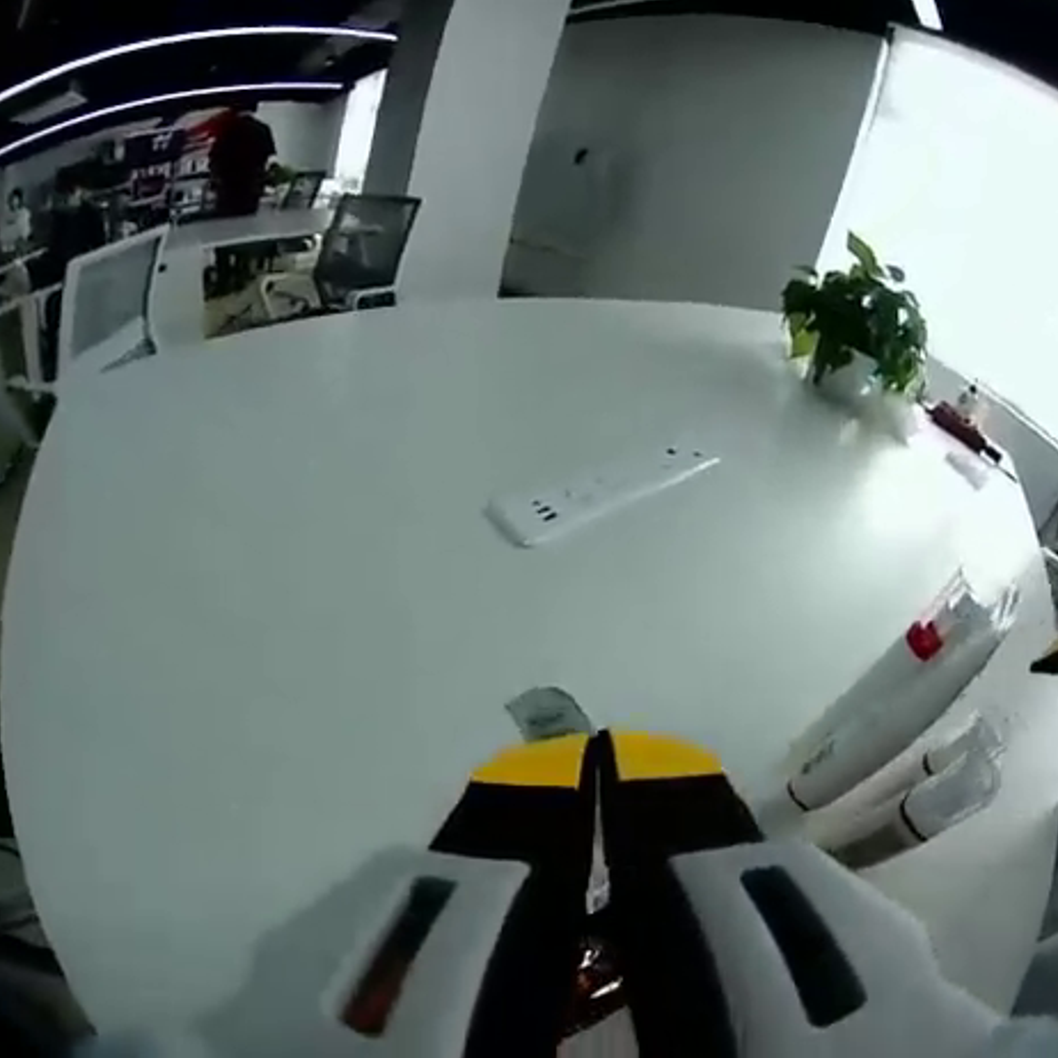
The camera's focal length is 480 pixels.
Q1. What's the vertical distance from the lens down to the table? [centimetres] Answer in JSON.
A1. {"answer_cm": 25.0}

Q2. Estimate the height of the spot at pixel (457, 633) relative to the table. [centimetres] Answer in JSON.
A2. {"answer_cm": 0.0}

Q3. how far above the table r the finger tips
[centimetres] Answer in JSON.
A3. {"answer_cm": 13.7}

